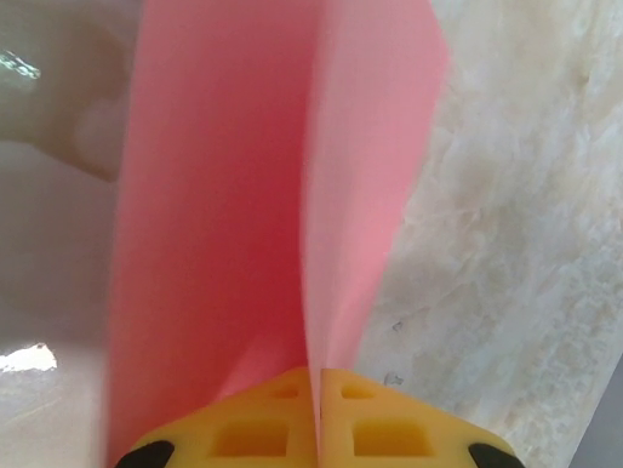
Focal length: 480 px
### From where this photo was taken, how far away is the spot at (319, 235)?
0.133 meters or so.

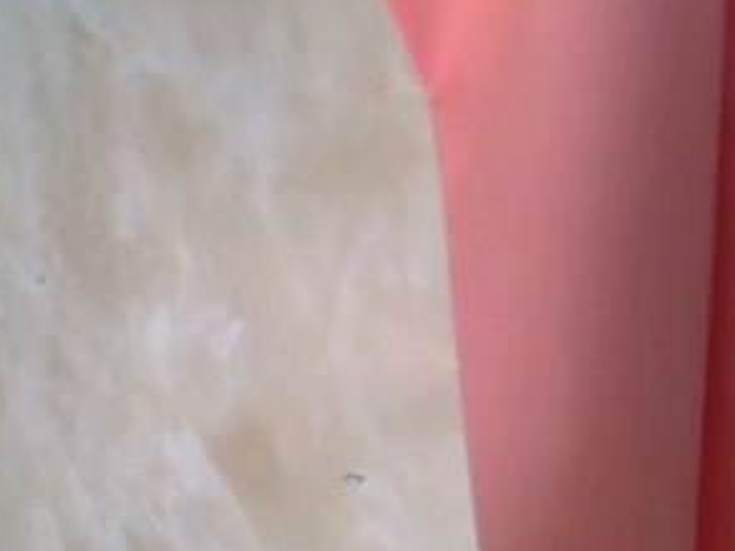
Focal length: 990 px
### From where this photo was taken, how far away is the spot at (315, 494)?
0.166 meters or so.

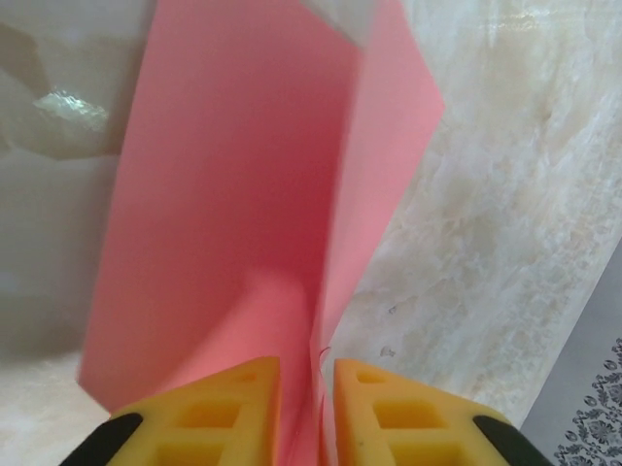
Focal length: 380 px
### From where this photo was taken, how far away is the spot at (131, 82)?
0.078 meters or so.

